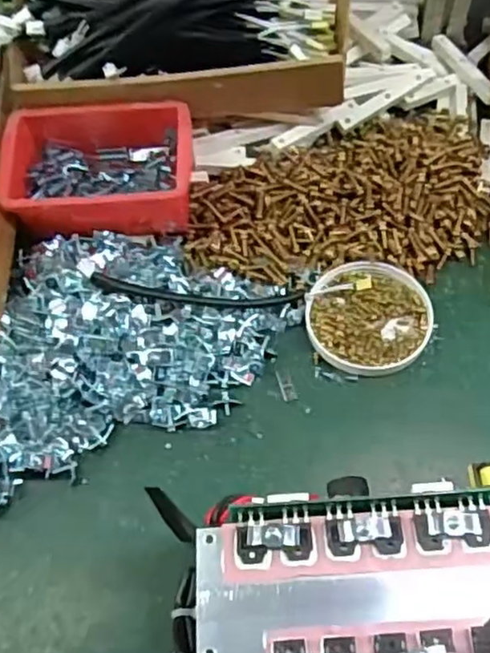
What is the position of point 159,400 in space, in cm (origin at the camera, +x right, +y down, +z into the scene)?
(-6.3, 5.6, 47.3)

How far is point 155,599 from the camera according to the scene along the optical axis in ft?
1.33

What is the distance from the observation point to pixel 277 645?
284 millimetres

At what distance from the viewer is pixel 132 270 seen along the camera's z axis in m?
0.52

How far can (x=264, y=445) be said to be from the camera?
1.511 feet

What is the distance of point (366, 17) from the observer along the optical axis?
622 millimetres

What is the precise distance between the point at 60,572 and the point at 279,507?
0.19 m

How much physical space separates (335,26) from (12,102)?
28.0 centimetres

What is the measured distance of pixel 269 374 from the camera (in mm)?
488

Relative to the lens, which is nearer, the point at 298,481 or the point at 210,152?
the point at 298,481

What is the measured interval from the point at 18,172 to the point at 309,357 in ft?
0.91

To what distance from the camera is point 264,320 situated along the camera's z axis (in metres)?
0.51

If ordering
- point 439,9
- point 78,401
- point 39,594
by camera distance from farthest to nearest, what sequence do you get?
point 439,9 → point 78,401 → point 39,594

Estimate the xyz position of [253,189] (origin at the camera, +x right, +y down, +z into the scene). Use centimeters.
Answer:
(0.8, -11.6, 56.5)

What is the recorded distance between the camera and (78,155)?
0.58 meters

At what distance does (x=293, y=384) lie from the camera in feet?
1.58

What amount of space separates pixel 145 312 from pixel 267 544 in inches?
9.20

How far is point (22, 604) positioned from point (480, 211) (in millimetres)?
470

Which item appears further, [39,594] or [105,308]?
[105,308]

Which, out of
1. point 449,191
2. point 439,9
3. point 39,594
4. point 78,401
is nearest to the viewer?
point 39,594

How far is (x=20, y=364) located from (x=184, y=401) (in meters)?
0.12

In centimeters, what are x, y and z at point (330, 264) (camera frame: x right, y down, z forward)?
(7.1, -5.0, 52.6)

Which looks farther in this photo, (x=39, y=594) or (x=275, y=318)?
(x=275, y=318)
